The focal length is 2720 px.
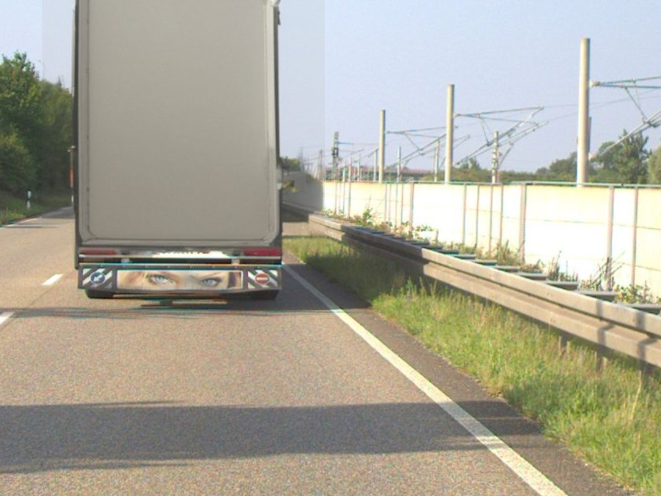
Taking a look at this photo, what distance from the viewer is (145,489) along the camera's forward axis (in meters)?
13.4

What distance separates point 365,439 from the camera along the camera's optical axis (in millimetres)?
16147

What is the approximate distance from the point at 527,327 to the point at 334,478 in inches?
424

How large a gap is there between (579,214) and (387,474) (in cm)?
6462

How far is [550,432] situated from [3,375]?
5604 mm

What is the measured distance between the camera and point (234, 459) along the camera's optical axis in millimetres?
14908

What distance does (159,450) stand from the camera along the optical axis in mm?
15332

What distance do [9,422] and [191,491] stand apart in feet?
12.5

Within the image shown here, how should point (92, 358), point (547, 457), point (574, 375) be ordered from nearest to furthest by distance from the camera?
point (547, 457) < point (574, 375) < point (92, 358)

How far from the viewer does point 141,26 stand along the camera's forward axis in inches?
1187

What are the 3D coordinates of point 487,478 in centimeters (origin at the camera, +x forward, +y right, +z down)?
(1407, 81, 118)

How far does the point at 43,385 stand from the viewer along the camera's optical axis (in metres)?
19.9

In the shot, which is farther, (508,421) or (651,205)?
(651,205)

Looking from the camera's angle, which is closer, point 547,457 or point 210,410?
point 547,457

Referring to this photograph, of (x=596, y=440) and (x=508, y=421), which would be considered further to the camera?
(x=508, y=421)

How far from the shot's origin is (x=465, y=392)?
64.4 ft

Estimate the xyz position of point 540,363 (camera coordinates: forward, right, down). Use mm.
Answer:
(20894, 1605, 877)

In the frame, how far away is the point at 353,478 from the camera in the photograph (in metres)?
14.0

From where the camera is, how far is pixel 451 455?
49.6 ft

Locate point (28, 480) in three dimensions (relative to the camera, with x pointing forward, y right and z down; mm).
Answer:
(13690, -1525, 1164)

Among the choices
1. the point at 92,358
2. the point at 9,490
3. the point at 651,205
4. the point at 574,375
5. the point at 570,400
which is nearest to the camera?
the point at 9,490

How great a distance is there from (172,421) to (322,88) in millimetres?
13070

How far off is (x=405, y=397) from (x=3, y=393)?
282 centimetres
